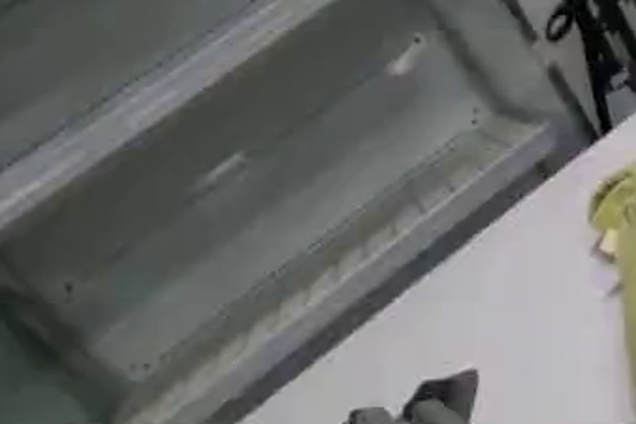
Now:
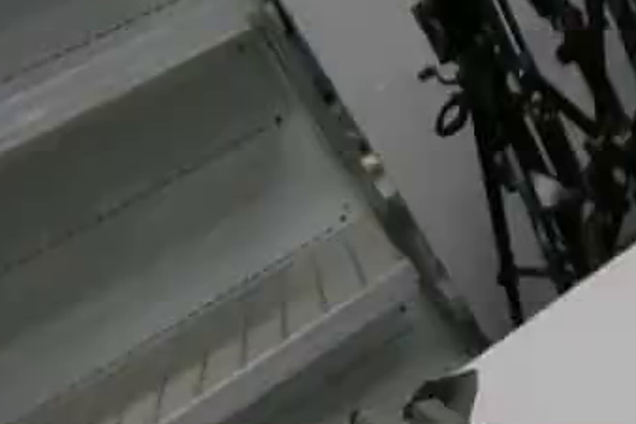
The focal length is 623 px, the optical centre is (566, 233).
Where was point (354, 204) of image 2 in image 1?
[483, 107]
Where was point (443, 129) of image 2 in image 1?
[551, 36]
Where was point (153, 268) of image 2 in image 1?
[330, 171]
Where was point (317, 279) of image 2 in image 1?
[466, 159]
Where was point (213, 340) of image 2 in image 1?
[391, 212]
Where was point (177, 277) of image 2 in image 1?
[349, 178]
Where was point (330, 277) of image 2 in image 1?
[478, 155]
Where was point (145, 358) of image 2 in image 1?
[336, 238]
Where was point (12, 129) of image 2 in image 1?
[267, 30]
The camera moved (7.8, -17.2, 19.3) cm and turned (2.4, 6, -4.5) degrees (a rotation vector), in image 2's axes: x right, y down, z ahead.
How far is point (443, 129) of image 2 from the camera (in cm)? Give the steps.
Match in image 1: (551, 36)
Lens distortion: small
With the camera's turn undone = (551, 36) rotated by (-2.4, -6, 4.5) degrees = (500, 60)
Shift in y = 60 - 129 = -69 px
Pixels from centre = 60 - 233 = -173 px
Depth = (focal length * move down - pixels from centre * move ahead) / shift = (623 * (-17.2) - (-173) * 19.3) / (-69) = (-10715.6 - (-3338.9)) / (-69) = -7376.7 / (-69) = 106.9 cm
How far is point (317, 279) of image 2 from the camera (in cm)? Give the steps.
Match in image 1: (466, 159)
Lens distortion: small
With the camera's turn undone = (466, 159) rotated by (-2.4, -6, 4.5) degrees = (404, 174)
Shift in y = 174 - 279 = -105 px
Pixels from centre = 174 - 233 = -59 px
Depth = (focal length * move down - pixels from centre * move ahead) / shift = (623 * (-17.2) - (-59) * 19.3) / (-105) = (-10715.6 - (-1138.7)) / (-105) = -9576.9 / (-105) = 91.2 cm
